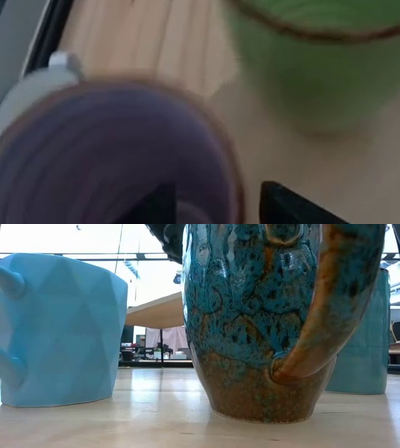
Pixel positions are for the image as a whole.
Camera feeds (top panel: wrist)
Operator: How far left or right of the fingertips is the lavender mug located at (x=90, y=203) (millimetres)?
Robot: Probably 48 millimetres left.
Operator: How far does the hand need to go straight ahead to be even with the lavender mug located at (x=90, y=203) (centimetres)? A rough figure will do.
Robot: Looks like 4 centimetres.
